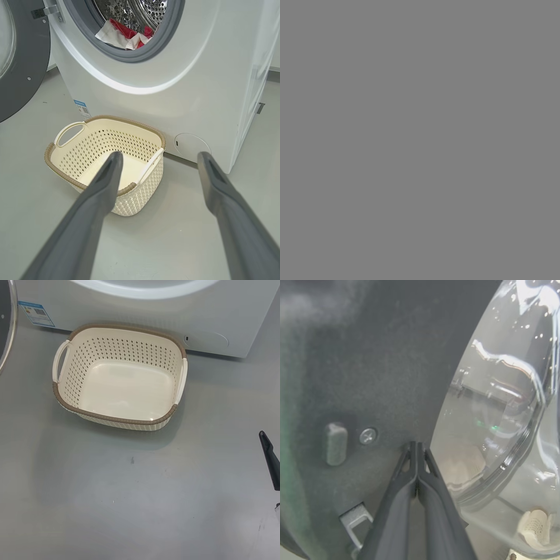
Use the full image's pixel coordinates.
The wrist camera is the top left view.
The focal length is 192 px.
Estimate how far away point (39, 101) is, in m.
1.077
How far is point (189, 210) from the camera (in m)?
0.502
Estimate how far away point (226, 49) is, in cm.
32.8
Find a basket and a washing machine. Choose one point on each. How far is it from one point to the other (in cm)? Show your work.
Basket: pixel (49, 156), depth ~ 48.0 cm
Washing machine: pixel (176, 90), depth ~ 43.5 cm
Offset in the image plane ~ 34.5 cm
Depth offset = 48.0 - 43.5 = 4.5 cm
Distance = sqrt(offset in the image plane**2 + depth offset**2) = sqrt(34.5**2 + 4.5**2) = 34.8 cm
